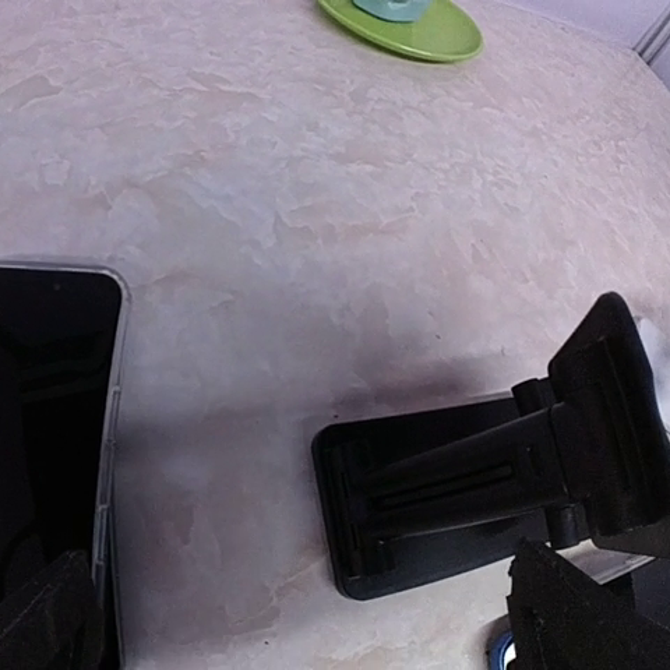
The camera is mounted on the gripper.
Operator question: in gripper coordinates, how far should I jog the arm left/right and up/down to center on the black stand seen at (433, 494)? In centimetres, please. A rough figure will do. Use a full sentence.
It's 4 centimetres to the right and 3 centimetres down in the gripper's frame.

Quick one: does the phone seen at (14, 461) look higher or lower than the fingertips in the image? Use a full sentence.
In the image, the phone seen at (14, 461) appears higher than the fingertips.

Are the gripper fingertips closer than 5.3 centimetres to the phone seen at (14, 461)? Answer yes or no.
No.

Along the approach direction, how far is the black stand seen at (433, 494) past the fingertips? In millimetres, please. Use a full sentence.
For the fingertips to be even with the black stand seen at (433, 494), the arm must advance 54 millimetres.

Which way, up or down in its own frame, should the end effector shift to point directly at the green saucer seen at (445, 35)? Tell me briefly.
You'd move up.

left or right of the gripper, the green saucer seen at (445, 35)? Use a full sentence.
To bring the tool in line with the green saucer seen at (445, 35), nudge it right.

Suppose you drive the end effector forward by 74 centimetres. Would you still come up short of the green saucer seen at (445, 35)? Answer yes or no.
No.

